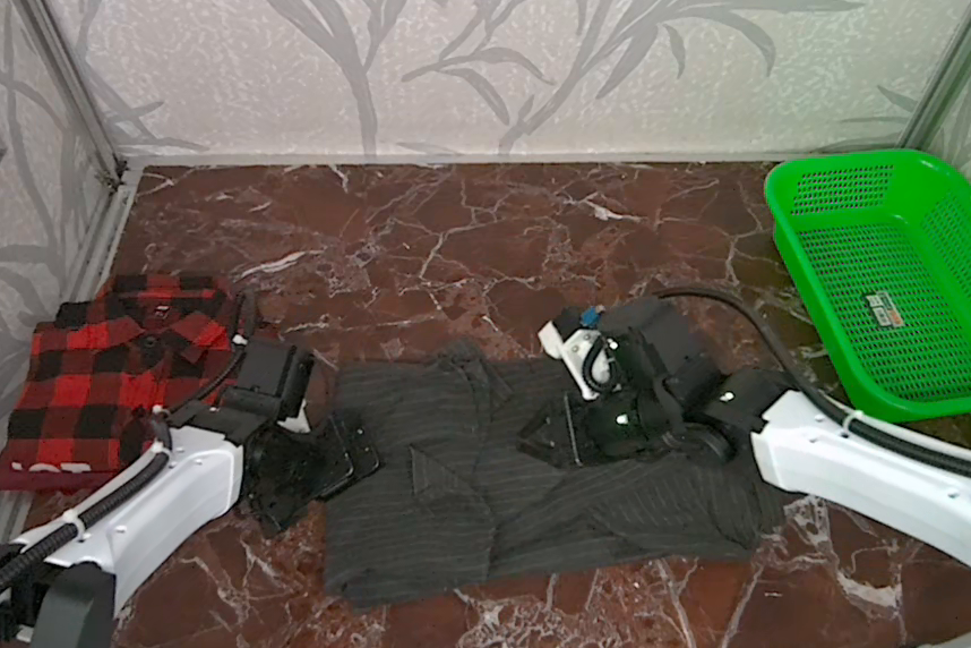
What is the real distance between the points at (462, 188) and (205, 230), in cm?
36.8
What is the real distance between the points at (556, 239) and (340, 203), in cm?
31.4
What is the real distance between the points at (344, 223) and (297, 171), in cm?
13.5
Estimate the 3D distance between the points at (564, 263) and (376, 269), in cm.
25.4
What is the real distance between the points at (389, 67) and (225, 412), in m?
0.636
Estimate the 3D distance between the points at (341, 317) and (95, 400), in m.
0.302
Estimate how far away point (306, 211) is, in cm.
119.8
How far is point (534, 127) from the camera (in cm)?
125.3
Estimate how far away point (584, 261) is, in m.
1.132
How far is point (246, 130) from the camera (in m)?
1.253
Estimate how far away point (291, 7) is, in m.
1.094
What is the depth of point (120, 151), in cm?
127.7
